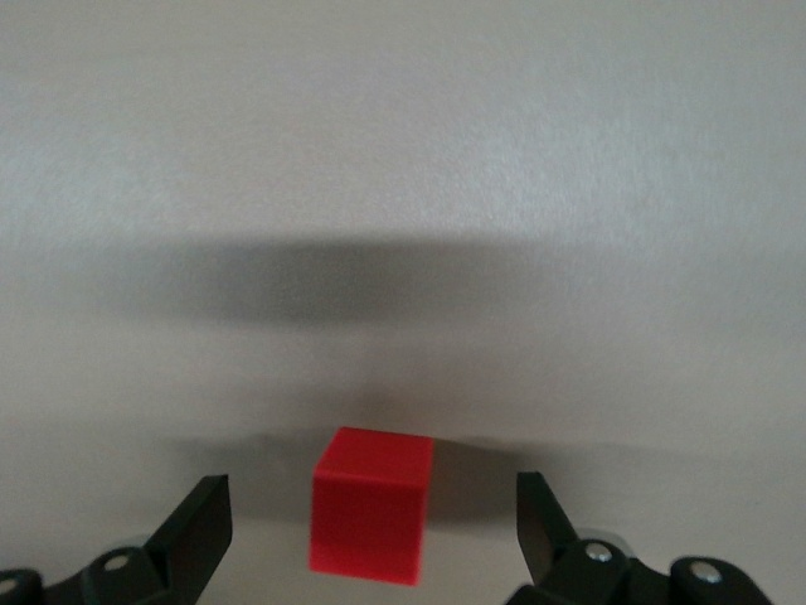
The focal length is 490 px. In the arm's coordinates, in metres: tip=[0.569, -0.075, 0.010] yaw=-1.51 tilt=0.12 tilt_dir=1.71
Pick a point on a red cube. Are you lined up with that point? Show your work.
Red cube: pixel (373, 522)
Going straight down, the gripper lands at: (374, 482)
Gap right in the picture: about 0.004 m
Gap up in the picture: about -0.002 m
Picture right, in the arm's axes = (cos(yaw), sin(yaw)) = (cos(-1.51), sin(-1.51)) = (0.061, -0.998)
Picture up, in the arm's axes = (-sin(yaw), cos(yaw)) = (0.998, 0.061)
Move = gap right * picture right + gap up * picture up = 0.004 * (0.061, -0.998) + (-0.002) * (0.998, 0.061) = (-0.002, -0.004) m
Goal = tip + move = (0.569, -0.075) + (-0.002, -0.004) = (0.567, -0.079) m
Length of the move = sqrt((-0.002)^2 + (-0.004)^2) = 0.004 m
Lined up (within 0.02 m)? 0.004 < 0.02, so yes
